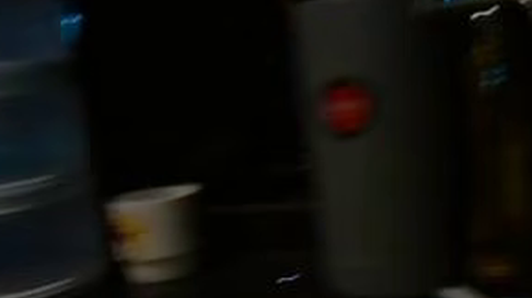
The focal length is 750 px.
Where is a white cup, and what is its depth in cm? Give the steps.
Location: (155, 221)
Edge pixels: (115, 239), (196, 230)
Size in pixels = √((196 − 115)² + (239 − 230)²) = 81 px
Physical size ≈ 7.8 cm
Depth = focal length × physical size ÷ size in pixels = 750 × 7.8 ÷ 81 = 72.2 cm
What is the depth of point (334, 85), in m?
0.57
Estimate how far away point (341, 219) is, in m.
0.61
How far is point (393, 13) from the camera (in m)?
0.55
